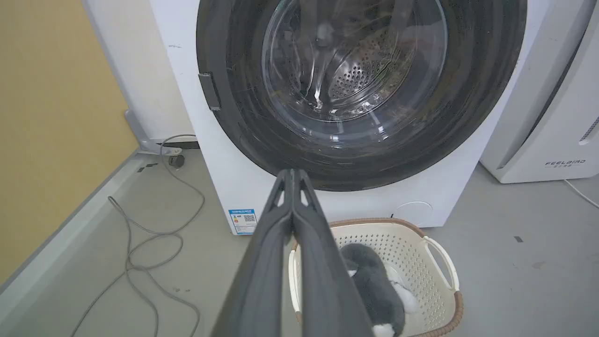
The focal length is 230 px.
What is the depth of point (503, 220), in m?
0.67
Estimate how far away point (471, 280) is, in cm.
54.4
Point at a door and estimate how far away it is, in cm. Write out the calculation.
Pixel: (234, 93)
Endpoints: (204, 95), (500, 95)
Size in pixels = 500 - 204 = 296 px
True size: about 48.3 cm
Distance = focal length * true size / size in pixels = 230 * 48.3 / 296 = 37.5 cm
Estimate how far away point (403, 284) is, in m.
0.54
